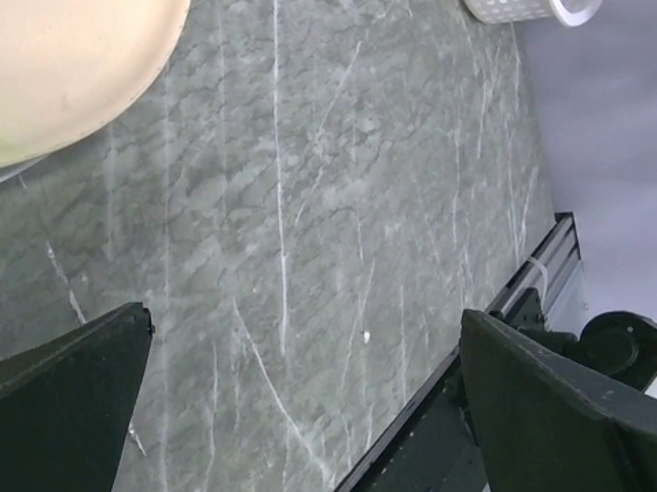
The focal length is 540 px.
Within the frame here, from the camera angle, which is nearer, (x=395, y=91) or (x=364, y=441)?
(x=364, y=441)

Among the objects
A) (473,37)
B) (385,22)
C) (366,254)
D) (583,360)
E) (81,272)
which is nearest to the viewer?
(81,272)

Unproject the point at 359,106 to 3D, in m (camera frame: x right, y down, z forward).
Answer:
(0.022, -0.098, 0.380)

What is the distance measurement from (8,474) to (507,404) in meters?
0.090

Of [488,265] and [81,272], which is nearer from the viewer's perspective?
[81,272]

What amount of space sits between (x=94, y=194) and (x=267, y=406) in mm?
149

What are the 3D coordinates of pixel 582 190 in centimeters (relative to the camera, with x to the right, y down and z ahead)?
(34.1, -7.5, 72.4)

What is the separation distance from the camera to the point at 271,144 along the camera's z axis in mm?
313

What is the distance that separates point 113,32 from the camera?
0.184 m

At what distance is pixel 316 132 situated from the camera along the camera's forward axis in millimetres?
344

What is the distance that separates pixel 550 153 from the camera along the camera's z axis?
689 millimetres

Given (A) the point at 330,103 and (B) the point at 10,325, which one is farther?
(A) the point at 330,103

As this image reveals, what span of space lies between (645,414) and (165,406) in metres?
0.221

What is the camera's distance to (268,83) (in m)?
0.314

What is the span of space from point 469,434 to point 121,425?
0.412 metres

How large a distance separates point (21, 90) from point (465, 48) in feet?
1.447

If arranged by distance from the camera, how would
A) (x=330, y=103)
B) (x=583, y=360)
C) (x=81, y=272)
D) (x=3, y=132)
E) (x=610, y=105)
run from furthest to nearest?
(x=610, y=105) > (x=583, y=360) > (x=330, y=103) > (x=81, y=272) > (x=3, y=132)

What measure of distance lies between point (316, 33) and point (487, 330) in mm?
276

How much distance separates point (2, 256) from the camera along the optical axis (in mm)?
202

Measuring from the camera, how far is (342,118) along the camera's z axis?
36.6 centimetres

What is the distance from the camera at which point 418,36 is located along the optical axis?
447mm

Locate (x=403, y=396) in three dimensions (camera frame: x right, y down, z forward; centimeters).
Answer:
(5.7, 11.5, 40.9)

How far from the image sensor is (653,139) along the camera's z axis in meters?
0.648
